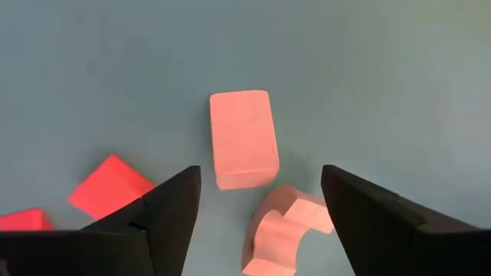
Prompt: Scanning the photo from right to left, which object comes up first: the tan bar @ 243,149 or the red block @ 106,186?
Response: the tan bar

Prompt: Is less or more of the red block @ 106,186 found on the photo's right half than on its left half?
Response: less

